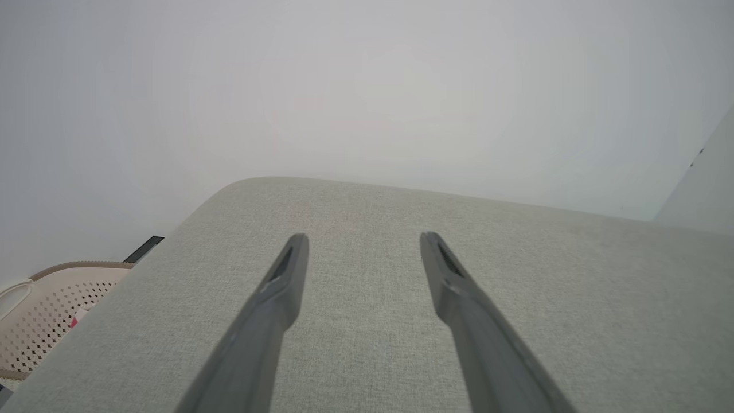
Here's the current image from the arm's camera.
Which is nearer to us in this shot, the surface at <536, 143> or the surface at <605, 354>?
surface at <605, 354>

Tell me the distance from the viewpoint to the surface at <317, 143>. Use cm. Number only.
58.8

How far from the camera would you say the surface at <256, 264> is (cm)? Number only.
29.9

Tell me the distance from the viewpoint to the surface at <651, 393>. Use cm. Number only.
20.2

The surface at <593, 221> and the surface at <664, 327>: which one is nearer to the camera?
surface at <664, 327>

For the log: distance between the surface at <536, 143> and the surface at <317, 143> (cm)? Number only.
45.6

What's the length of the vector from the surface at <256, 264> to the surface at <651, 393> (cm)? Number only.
36.6

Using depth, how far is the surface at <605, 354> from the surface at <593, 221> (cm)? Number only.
24.4

